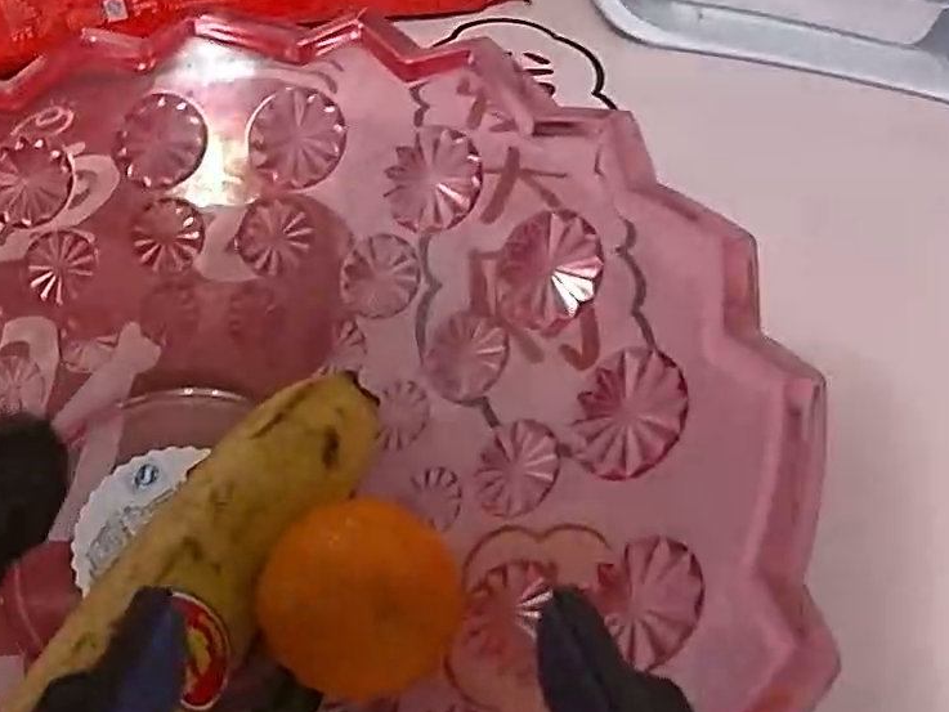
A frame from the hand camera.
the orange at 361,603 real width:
39 millimeters
